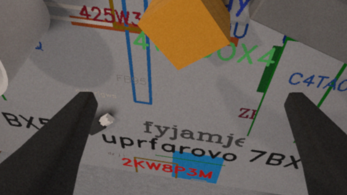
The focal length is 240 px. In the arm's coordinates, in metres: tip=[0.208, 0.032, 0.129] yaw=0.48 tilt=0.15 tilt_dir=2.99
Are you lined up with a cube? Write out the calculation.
Cube: at (187, 19)
Where the gripper would land: (200, 43)
Gap right in the image ≈ -0.009 m
Gap up in the image ≈ 0.017 m
Image right, in the arm's axes = (cos(yaw), sin(yaw)) = (cos(0.48), sin(0.48)) = (0.887, 0.462)
Image up, in the arm's axes = (-sin(yaw), cos(yaw)) = (-0.462, 0.887)
Move = gap right · image right + gap up · image up = -0.009 · (0.887, 0.462) + 0.017 · (-0.462, 0.887) = (-0.016, 0.011) m
Target = tip + move = (0.208, 0.032) + (-0.016, 0.011) = (0.192, 0.043) m
Distance to move = √((-0.016)² + 0.011²) = 0.019 m
Lined up (within 0.02 m)? 0.019 < 0.02, so yes
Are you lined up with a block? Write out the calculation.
Block: at (319, 19)
Where the gripper would land: (200, 43)
Gap right in the image ≈ 0.083 m
Gap up in the image ≈ 0.011 m
Image right, in the arm's axes = (cos(yaw), sin(yaw)) = (cos(0.48), sin(0.48)) = (0.887, 0.462)
Image up, in the arm's axes = (-sin(yaw), cos(yaw)) = (-0.462, 0.887)
Move = gap right · image right + gap up · image up = 0.083 · (0.887, 0.462) + 0.011 · (-0.462, 0.887) = (0.069, 0.048) m
Target = tip + move = (0.208, 0.032) + (0.069, 0.048) = (0.277, 0.080) m
Distance to move = √(0.069² + 0.048²) = 0.084 m
Lined up (within 0.02 m)? 0.084 ≥ 0.02, so no
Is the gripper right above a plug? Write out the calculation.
Plug: at (101, 123)
Where the gripper would land: (200, 43)
Gap right in the image ≈ -0.125 m
Gap up in the image ≈ -0.149 m
Image right, in the arm's axes = (cos(yaw), sin(yaw)) = (cos(0.48), sin(0.48)) = (0.887, 0.462)
Image up, in the arm's axes = (-sin(yaw), cos(yaw)) = (-0.462, 0.887)
Move = gap right · image right + gap up · image up = -0.125 · (0.887, 0.462) + (-0.149) · (-0.462, 0.887) = (-0.042, -0.190) m
Target = tip + move = (0.208, 0.032) + (-0.042, -0.190) = (0.166, -0.158) m
Distance to move = √((-0.042)² + (-0.190)²) = 0.195 m
Lined up (within 0.02 m)? 0.195 ≥ 0.02, so no
